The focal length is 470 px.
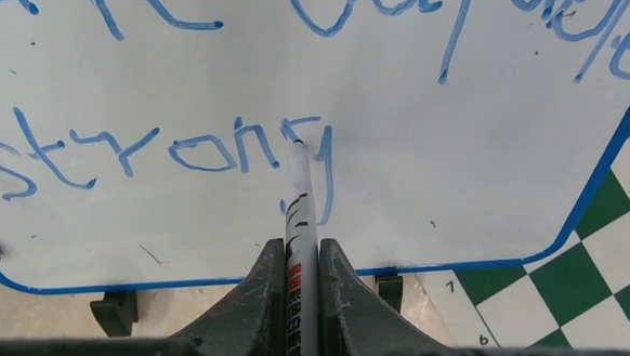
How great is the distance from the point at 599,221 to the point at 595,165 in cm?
9.5

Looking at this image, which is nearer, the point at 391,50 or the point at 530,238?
the point at 391,50

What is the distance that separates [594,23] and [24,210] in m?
0.235

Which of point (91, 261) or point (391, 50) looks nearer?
point (391, 50)

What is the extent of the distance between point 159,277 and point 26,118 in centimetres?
11.2

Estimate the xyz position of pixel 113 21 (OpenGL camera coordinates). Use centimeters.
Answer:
(-6.2, 4.8, -14.4)

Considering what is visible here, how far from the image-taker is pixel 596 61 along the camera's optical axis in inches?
6.25

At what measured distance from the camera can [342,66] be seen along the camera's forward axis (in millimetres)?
158

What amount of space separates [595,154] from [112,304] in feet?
0.790

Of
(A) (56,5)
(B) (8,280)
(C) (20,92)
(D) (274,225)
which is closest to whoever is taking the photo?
(A) (56,5)

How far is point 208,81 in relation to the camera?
161mm

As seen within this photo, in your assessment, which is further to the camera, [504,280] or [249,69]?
[504,280]

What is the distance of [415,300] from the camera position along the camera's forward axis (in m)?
0.274

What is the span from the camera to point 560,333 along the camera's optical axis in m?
0.272

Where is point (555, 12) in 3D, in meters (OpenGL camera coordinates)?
(0.075, 0.052, -0.145)

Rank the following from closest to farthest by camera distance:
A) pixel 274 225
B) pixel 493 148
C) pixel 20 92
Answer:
pixel 20 92 < pixel 493 148 < pixel 274 225

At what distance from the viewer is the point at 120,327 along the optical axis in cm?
25.2

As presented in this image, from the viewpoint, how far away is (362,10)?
0.471 ft

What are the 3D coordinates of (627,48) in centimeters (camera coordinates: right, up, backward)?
(10.5, 4.4, -15.5)

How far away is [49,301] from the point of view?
0.279 meters

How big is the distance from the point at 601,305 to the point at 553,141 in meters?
0.144

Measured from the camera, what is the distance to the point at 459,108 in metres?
0.172

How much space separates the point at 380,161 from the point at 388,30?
0.059 m
